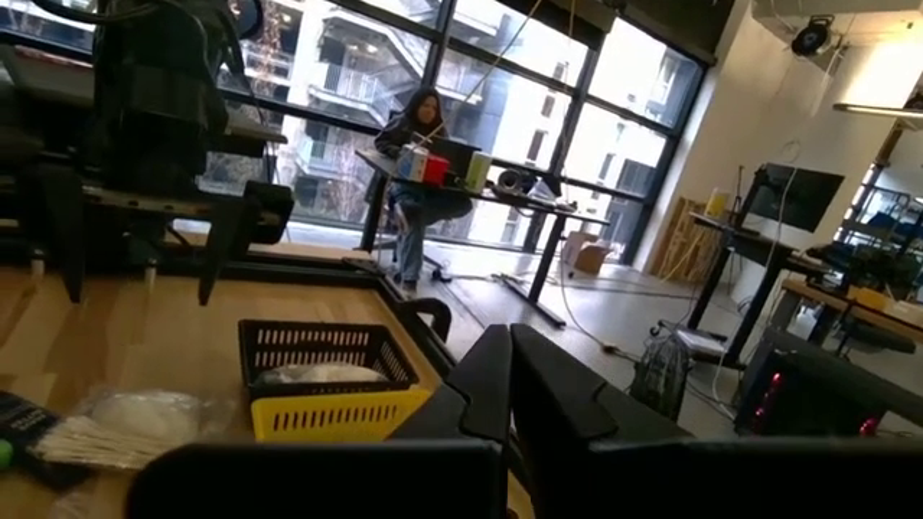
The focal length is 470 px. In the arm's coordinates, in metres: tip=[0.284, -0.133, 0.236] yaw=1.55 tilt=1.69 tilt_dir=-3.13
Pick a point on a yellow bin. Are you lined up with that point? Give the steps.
Yellow bin: at (354, 417)
Spot straight below the gripper: below the image
Error right in the image ≈ -0.056 m
Error up in the image ≈ 0.249 m
Image right, in the arm's axes = (cos(yaw), sin(yaw)) = (cos(1.55), sin(1.55)) = (0.021, 1.000)
Image up, in the arm's axes = (-sin(yaw), cos(yaw)) = (-1.000, 0.021)
Move = error right × image right + error up × image up = -0.056 × (0.021, 1.000) + 0.249 × (-1.000, 0.021) = (-0.250, -0.051) m
New position = tip + move = (0.284, -0.133) + (-0.250, -0.051) = (0.034, -0.184) m
Distance to move = √((-0.250)² + (-0.051)²) = 0.255 m
Lined up (within 0.02 m)? 0.255 ≥ 0.02, so no
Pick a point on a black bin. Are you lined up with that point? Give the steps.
Black bin: at (280, 343)
Spot straight below the gripper: below the image
Error right in the image ≈ -0.156 m
Error up in the image ≈ 0.342 m
Image right, in the arm's axes = (cos(yaw), sin(yaw)) = (cos(1.55), sin(1.55)) = (0.021, 1.000)
Image up, in the arm's axes = (-sin(yaw), cos(yaw)) = (-1.000, 0.021)
Move = error right × image right + error up × image up = -0.156 × (0.021, 1.000) + 0.342 × (-1.000, 0.021) = (-0.345, -0.149) m
New position = tip + move = (0.284, -0.133) + (-0.345, -0.149) = (-0.061, -0.282) m
Distance to move = √((-0.345)² + (-0.149)²) = 0.376 m
Lined up (within 0.02 m)? 0.376 ≥ 0.02, so no
